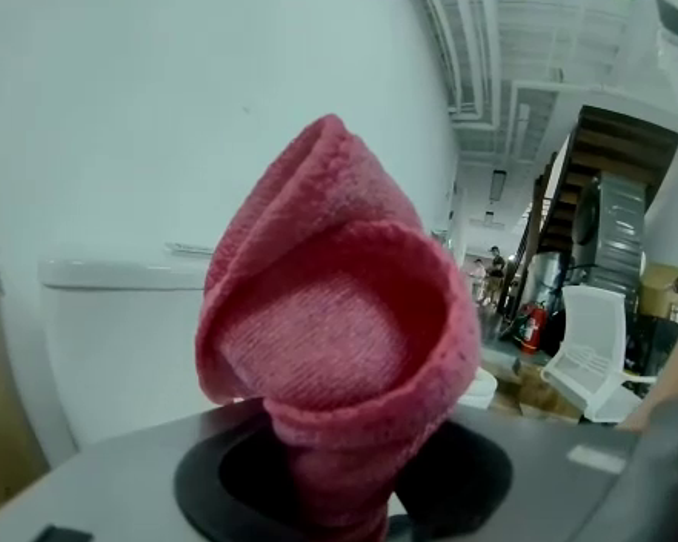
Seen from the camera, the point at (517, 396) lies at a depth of 1.360 metres.
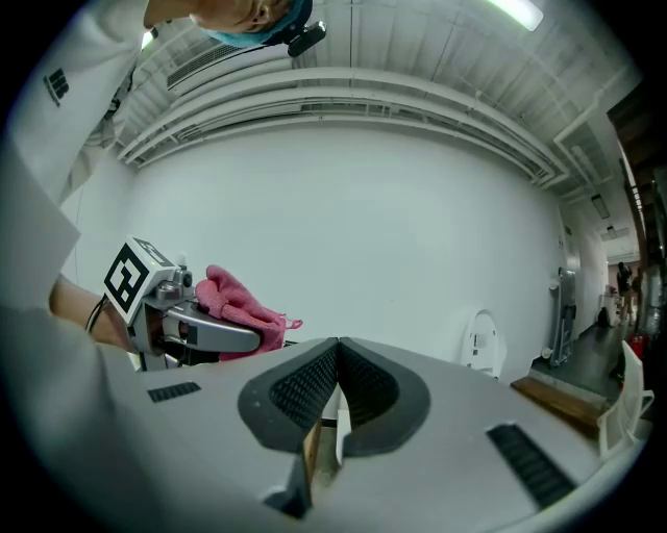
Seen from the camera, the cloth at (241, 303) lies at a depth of 0.135 metres.
